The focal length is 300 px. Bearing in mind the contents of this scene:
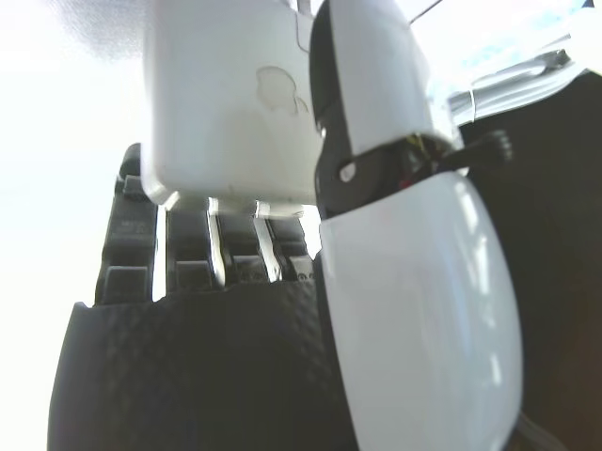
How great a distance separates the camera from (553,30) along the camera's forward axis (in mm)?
156

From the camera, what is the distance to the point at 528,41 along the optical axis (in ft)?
0.535

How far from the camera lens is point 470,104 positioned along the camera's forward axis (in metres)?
0.275
